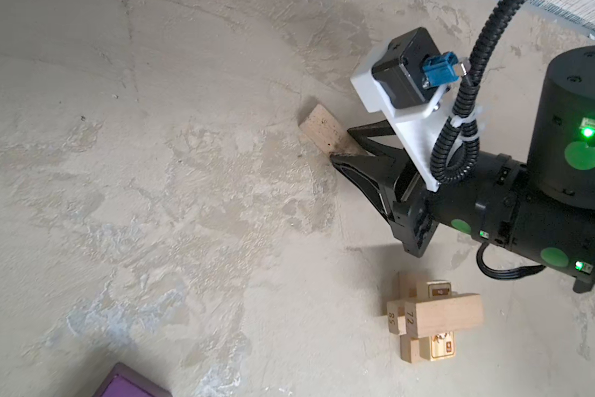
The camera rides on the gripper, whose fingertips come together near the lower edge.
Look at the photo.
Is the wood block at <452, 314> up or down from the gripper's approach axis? Down.
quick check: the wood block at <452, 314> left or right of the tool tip right
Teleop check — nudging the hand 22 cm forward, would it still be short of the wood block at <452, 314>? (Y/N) N.
